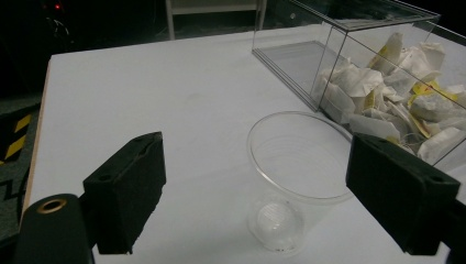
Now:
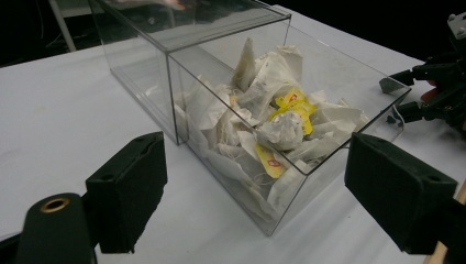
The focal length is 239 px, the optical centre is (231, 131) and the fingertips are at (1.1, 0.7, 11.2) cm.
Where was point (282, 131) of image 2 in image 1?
[438, 102]
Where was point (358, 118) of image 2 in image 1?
out of view
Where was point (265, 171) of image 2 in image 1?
[418, 130]
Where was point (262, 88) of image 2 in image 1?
[408, 73]
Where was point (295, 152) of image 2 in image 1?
[443, 122]
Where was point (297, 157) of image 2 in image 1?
[446, 126]
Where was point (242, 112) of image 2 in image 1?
[388, 89]
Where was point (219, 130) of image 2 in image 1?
[369, 99]
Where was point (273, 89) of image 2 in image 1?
[420, 74]
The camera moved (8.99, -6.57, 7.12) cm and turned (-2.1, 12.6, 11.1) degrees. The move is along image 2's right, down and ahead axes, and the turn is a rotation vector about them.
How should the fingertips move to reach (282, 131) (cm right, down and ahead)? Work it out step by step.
Match in image 1: (438, 102)
Lens distortion: small
Corrected for the turn = (438, 102) rotated by (2.1, -12.6, -11.1) degrees = (353, 68)
Parallax in x = 353 - 282 = 71 px
Pixels from centre = 353 - 231 = 122 px
Depth = (focal length · move right - pixels from centre · move ahead) / parallax = (239 · 8.99 - 122 · 7.12) / 71 = (2148.61 - 868.64) / 71 = 1279.97 / 71 = 18.0 cm
Right of the camera = (x - centre x) · depth / focal length = (282 - 231) · 18.0 / 239 = 3.8 cm
Down from the camera = (y - centre y) · depth / focal length = (131 - 131) · 18.0 / 239 = 0.0 cm
Offset = (right, down, depth) - fingertips = (3.8, 0.0, 18.0) - (1.1, 0.7, 11.2) = (2.7, -0.7, 6.8) cm
Between the fingers? no
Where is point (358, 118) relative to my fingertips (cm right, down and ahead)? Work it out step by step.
Match in image 1: out of view, so can't triangulate
Estimated depth ≈ 19.8 cm
Right of the camera = (x - centre x) · depth / focal length = (358 - 231) · 19.8 / 239 = 10.5 cm
Down from the camera = (y - centre y) · depth / focal length = (118 - 131) · 19.8 / 239 = -1.1 cm
Offset = (right, down, depth) - fingertips = (10.5, -1.1, 19.8) - (1.1, 0.7, 11.2) = (9.4, -1.8, 8.6) cm
Between the fingers? no
